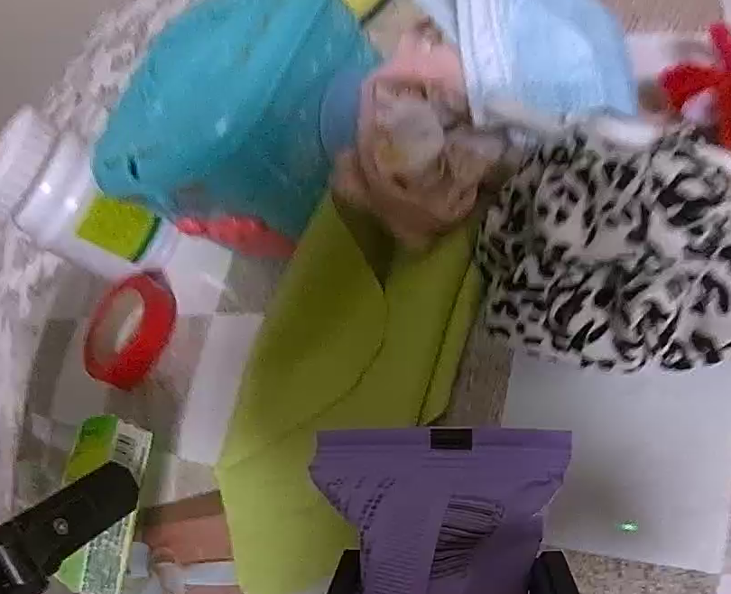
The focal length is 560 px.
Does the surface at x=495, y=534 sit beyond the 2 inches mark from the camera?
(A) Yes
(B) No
A
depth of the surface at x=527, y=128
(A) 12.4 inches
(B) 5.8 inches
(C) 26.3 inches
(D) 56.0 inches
B
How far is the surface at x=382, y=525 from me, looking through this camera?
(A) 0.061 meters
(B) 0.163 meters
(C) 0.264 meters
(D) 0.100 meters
D
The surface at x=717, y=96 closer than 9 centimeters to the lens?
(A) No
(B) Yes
A
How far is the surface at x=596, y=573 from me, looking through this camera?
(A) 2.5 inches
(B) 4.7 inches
B
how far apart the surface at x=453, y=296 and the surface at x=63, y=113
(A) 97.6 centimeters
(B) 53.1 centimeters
B
